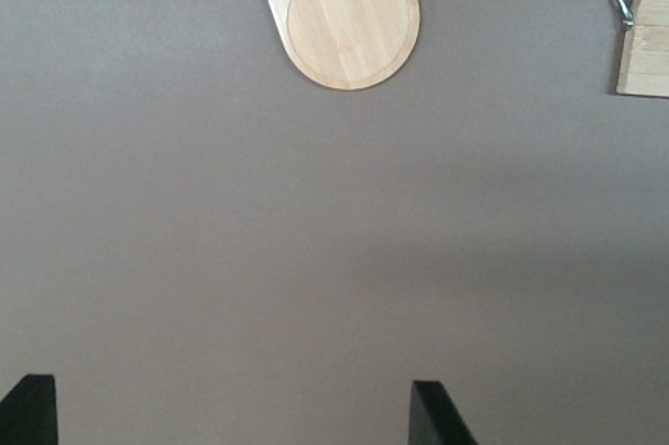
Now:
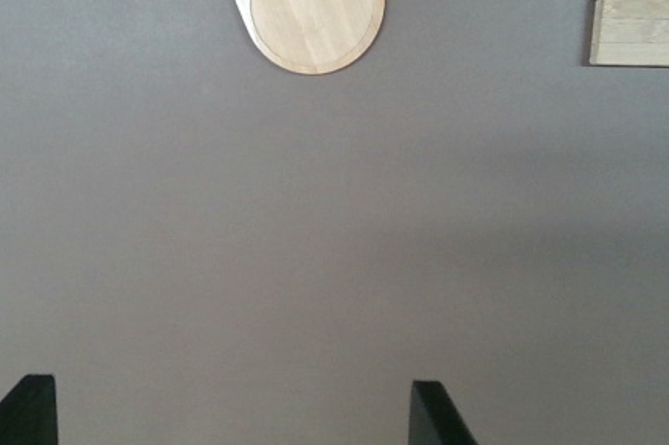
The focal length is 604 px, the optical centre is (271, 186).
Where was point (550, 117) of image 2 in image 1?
[575, 142]
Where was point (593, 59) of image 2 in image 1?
[621, 88]
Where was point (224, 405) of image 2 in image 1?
[237, 413]
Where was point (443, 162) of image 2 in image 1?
[468, 182]
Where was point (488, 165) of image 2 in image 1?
[512, 187]
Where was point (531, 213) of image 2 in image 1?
[552, 236]
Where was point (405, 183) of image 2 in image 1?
[430, 201]
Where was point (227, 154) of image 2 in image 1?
[255, 164]
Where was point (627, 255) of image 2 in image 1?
[644, 281]
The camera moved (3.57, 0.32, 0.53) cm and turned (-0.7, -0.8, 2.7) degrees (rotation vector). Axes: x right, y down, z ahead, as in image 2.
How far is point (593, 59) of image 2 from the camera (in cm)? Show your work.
Same point in image 1: (621, 88)
Lens distortion: small
With the camera's turn undone = (621, 88) rotated by (0.7, 0.8, -2.7) degrees = (628, 63)
Disparity in x = 628 − 593 = 35 px
Pixels from centre = 628 − 271 = 357 px
Depth = (focal length × move right − pixels from centre × move ahead) / disparity = (604 × 3.57 − 357 × 0.53) / 35 = (2156.28 − 189.21) / 35 = 1967.07 / 35 = 56.2 cm
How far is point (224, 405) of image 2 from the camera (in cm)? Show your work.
Same point in image 1: (237, 413)
Lens distortion: small
With the camera's turn undone = (237, 413) rotated by (0.7, 0.8, -2.7) degrees = (256, 406)
Disparity in x = 256 − 224 = 32 px
Pixels from centre = 256 − 271 = -15 px
Depth = (focal length × move right − pixels from centre × move ahead) / disparity = (604 × 3.57 − (-15) × 0.53) / 32 = (2156.28 − (-7.95)) / 32 = 2164.23 / 32 = 67.6 cm
